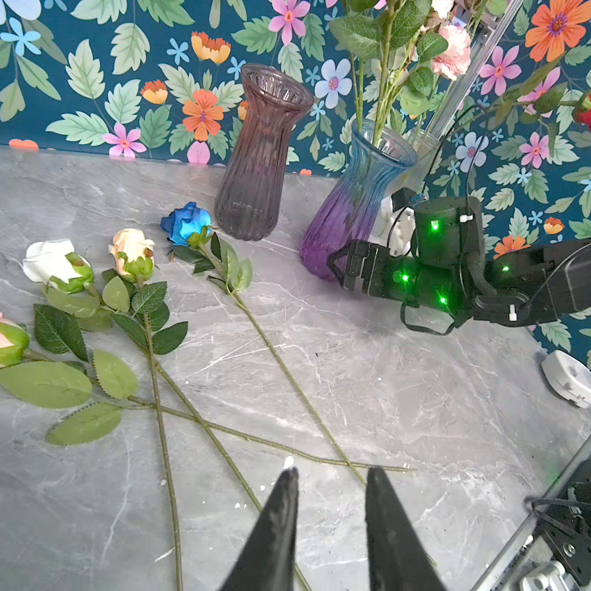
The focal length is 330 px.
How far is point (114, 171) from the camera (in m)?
0.516
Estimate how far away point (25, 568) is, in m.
0.234
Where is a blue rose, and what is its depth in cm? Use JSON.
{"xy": [184, 222], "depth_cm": 43.4}
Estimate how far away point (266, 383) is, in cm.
39.9
